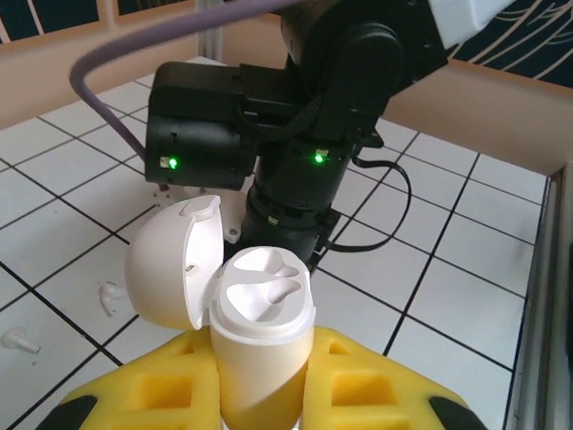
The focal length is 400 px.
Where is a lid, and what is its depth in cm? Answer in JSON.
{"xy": [175, 254], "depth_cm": 7.1}
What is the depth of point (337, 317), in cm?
37.6
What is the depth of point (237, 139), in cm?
22.2
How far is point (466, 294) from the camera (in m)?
0.409
